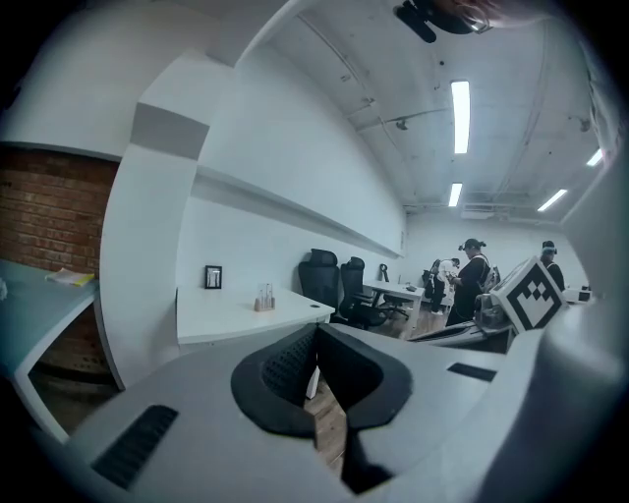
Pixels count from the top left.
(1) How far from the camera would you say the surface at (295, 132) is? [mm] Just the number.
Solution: 1106
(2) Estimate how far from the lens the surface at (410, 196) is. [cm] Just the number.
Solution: 365.4
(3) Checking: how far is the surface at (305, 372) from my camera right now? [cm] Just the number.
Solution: 8.6
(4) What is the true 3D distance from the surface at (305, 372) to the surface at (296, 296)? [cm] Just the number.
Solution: 103.4
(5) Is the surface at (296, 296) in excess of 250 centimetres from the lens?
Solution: nope
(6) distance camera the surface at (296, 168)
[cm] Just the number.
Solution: 115.1
